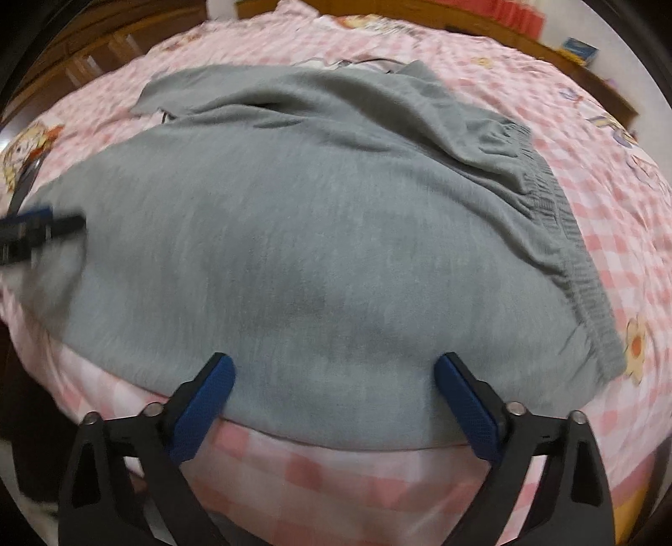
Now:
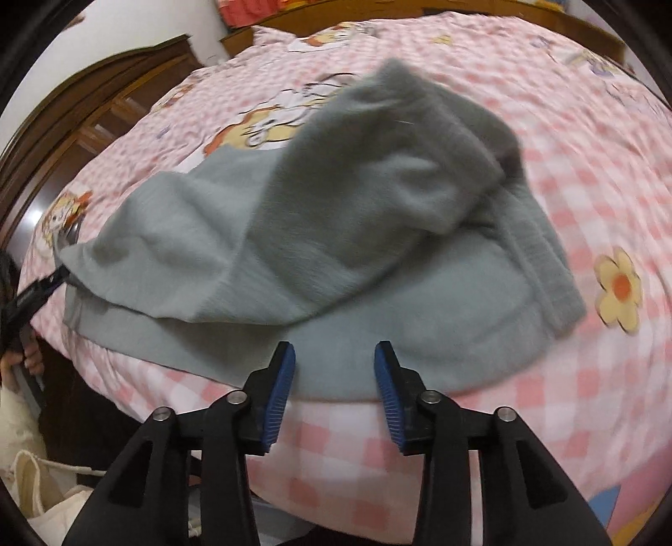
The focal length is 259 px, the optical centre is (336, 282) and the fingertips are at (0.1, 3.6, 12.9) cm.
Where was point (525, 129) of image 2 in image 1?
[571, 181]
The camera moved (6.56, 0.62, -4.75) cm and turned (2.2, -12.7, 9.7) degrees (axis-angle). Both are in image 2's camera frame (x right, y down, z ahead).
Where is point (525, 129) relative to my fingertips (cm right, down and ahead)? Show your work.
Match in image 1: (571, 181)
Lens distortion: too large to triangulate
Estimated depth ~ 15.4 cm
Right of the camera ~ 16.9 cm
Down from the camera ~ -13.6 cm
Offset = (right, down, depth) - fingertips = (16.9, -13.6, 15.4) - (0.1, 3.6, 12.9) = (16.8, -17.2, 2.5) cm
Is that point where the fingertips would close? no
